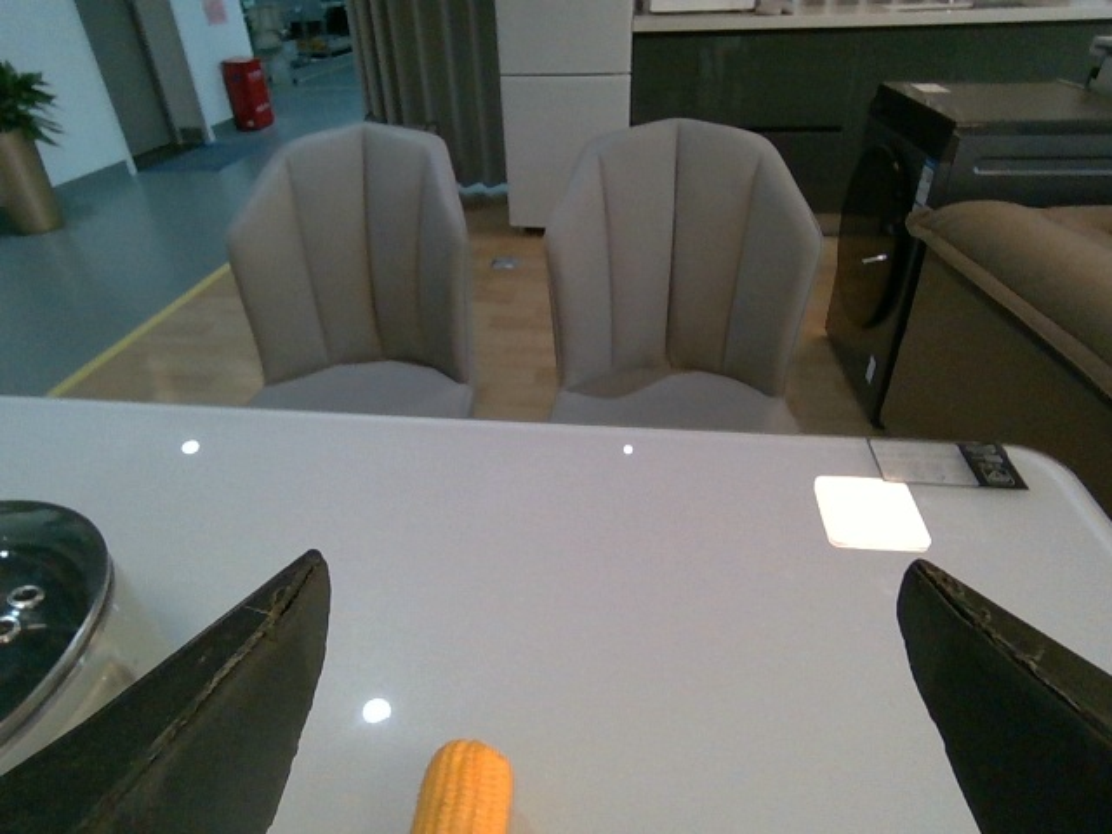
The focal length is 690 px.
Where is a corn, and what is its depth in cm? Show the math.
Location: (464, 798)
Edges: (423, 787), (511, 787)
Size in pixels = 511 - 423 = 88 px
True size ≈ 4.8 cm
Depth = focal length × true size / size in pixels = 690 × 4.8 / 88 = 37.6 cm
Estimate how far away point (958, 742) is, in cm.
8.5
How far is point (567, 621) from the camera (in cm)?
54.0
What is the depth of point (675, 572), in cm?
58.3
